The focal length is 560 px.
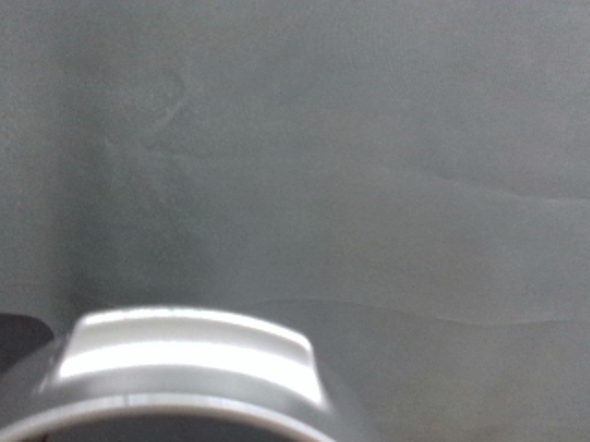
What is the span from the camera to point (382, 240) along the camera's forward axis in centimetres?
45.7

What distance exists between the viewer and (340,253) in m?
0.458

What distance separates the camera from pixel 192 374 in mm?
111

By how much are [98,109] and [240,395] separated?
301 mm

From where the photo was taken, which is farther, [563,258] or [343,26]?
[563,258]

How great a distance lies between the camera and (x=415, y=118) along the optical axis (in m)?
0.410

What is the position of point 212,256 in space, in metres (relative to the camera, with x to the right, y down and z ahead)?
(-0.069, 0.028, 0.426)

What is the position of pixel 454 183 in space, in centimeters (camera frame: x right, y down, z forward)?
(11.6, -2.9, 43.8)

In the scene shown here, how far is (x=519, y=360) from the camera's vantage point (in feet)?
1.758

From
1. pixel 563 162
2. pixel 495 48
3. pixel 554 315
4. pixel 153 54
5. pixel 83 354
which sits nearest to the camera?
pixel 83 354

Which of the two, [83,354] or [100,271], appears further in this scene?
[100,271]

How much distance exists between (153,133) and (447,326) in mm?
301

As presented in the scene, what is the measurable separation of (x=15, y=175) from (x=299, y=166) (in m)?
0.195

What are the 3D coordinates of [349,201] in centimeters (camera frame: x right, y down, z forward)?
(3.5, -1.5, 43.6)

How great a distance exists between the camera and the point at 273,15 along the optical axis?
1.153ft

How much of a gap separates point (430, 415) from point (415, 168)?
0.261m

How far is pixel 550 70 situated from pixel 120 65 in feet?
0.963

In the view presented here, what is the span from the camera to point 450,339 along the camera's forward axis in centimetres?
50.8

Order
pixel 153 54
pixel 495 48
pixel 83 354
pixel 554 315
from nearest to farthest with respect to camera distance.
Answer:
1. pixel 83 354
2. pixel 153 54
3. pixel 495 48
4. pixel 554 315

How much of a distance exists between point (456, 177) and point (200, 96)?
0.203 metres

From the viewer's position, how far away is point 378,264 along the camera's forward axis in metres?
0.467

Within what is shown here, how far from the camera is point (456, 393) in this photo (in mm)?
540

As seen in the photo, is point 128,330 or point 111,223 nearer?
point 128,330
